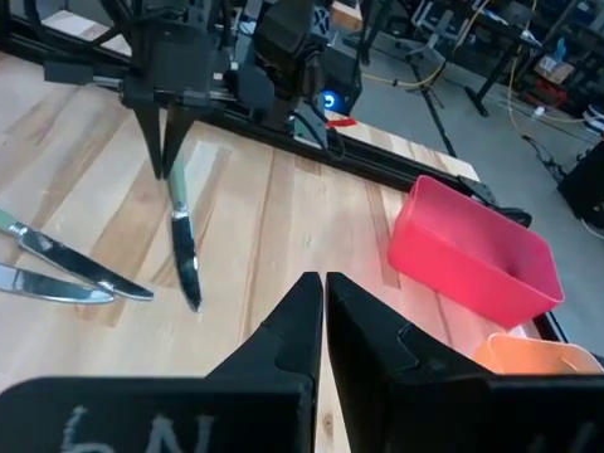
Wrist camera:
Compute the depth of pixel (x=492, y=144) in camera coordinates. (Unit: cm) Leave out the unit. 365.1
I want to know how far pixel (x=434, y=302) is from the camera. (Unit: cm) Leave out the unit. 46.1
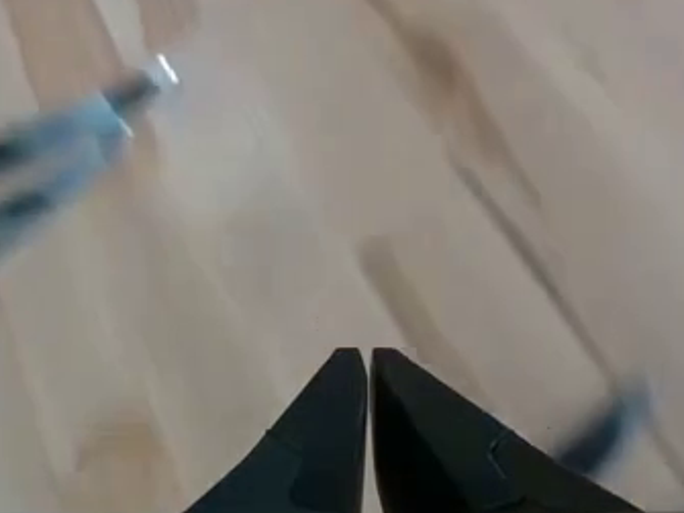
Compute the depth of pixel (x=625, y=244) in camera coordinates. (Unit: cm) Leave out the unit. 20.3
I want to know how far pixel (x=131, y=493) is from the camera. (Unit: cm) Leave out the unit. 22.0
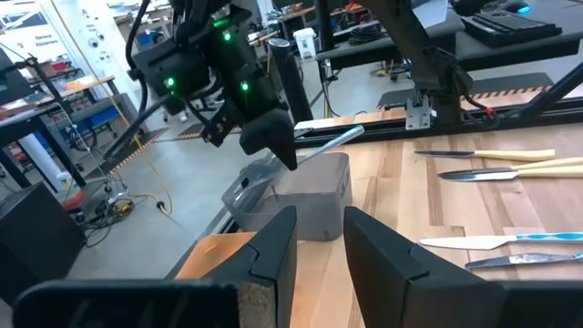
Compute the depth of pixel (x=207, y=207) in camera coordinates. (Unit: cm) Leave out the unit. 250.5
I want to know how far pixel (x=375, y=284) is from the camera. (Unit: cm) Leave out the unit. 7.6
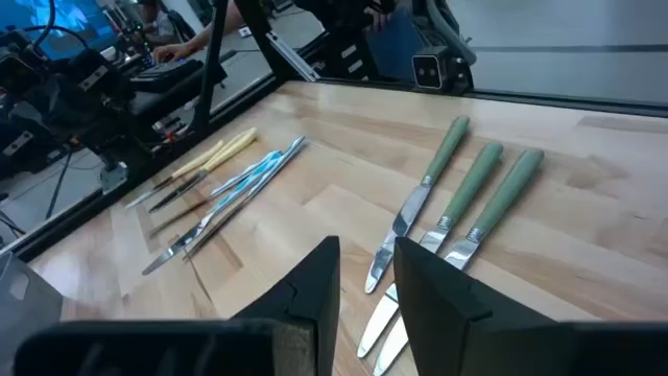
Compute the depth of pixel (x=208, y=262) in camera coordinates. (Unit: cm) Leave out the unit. 37.4
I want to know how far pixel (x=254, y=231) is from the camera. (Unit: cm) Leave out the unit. 38.3
